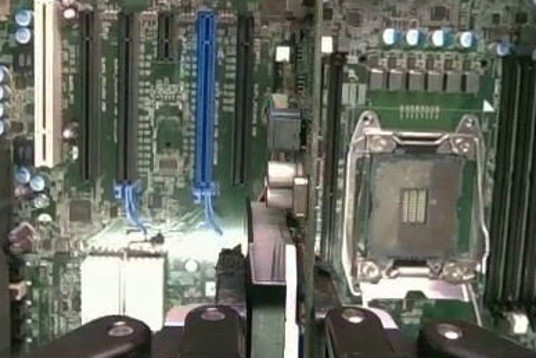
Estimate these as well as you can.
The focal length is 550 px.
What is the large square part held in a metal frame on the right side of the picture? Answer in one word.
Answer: Socket
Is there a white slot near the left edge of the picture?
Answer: Yes, a long white slot runs vertically near the left edge.
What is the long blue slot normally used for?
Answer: It is used for plugging in an expansion card, such as a graphics card.
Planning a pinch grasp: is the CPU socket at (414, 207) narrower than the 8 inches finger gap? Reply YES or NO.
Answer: YES
